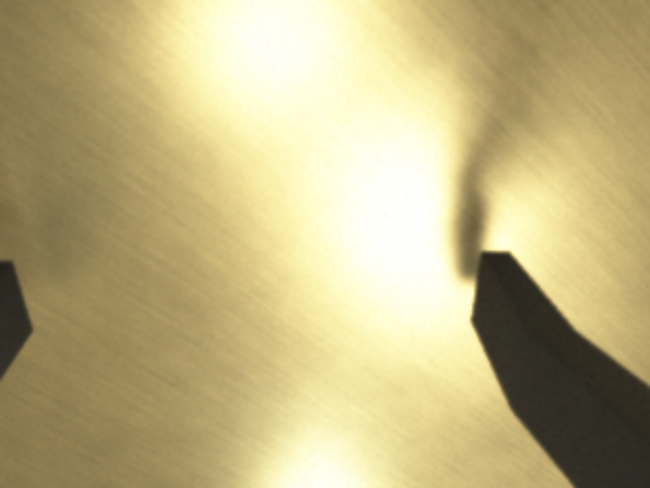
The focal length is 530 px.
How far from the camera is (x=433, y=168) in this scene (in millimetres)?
104

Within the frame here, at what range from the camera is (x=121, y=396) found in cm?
13.3

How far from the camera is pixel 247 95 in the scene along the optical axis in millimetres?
95

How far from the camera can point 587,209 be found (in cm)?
11.0

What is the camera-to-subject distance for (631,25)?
0.298 ft

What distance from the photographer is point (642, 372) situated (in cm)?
13.4

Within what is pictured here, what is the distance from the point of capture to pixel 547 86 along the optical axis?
9.6 cm

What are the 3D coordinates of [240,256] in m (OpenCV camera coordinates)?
(-0.018, 0.002, 0.113)

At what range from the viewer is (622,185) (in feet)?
0.35

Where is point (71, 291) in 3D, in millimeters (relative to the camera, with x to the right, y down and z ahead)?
(-56, 10, 116)

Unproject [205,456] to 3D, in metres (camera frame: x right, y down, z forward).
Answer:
(-0.032, 0.055, 0.145)

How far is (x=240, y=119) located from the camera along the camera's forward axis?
3.82 inches
